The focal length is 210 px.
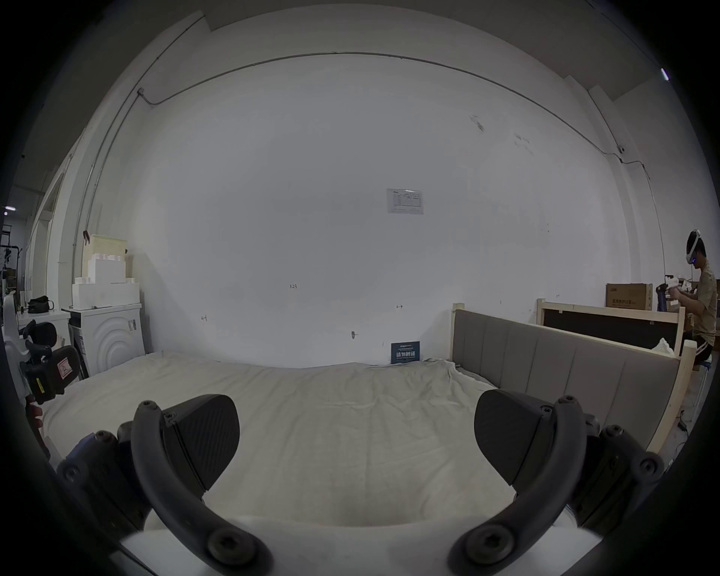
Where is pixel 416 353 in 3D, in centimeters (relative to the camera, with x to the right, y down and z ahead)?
(33.7, 38.8, 121.9)

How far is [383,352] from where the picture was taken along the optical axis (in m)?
1.207

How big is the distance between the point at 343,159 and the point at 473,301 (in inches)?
48.00

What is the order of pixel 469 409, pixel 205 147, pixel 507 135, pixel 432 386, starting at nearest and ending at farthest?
1. pixel 469 409
2. pixel 432 386
3. pixel 205 147
4. pixel 507 135

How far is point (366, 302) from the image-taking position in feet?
3.942

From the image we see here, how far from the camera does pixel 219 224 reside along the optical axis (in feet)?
3.740

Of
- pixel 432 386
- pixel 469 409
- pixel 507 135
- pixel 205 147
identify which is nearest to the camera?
pixel 469 409

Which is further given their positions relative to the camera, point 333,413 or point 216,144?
point 216,144

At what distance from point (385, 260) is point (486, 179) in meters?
1.002

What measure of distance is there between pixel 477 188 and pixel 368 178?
0.772m

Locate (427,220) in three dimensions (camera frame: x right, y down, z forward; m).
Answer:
(0.410, -0.415, 1.220)

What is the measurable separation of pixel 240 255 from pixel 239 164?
0.655 metres

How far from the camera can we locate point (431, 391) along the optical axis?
77.1 centimetres

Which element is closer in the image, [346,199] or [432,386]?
[432,386]

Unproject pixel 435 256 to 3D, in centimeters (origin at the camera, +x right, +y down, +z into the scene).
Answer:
(45.4, -19.2, 122.4)

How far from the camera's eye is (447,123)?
4.025ft

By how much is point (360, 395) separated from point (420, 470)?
441mm

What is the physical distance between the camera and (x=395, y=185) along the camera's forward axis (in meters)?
1.205

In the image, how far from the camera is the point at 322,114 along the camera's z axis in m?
1.166

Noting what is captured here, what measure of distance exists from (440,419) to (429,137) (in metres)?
1.651

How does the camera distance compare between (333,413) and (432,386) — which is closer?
(333,413)

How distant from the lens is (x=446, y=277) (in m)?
1.229

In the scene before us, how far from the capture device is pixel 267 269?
1.164 m
